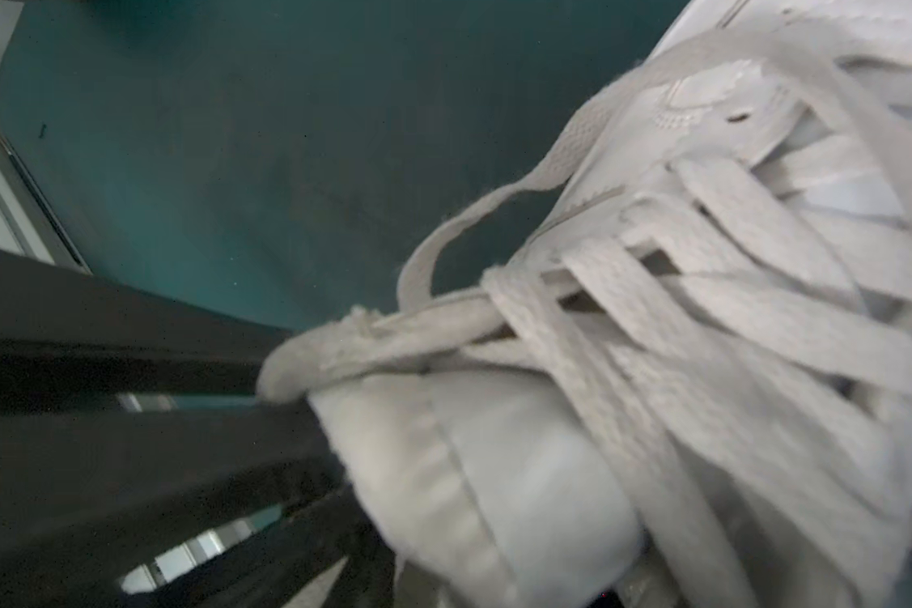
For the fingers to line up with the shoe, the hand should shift 1.7 inches right.
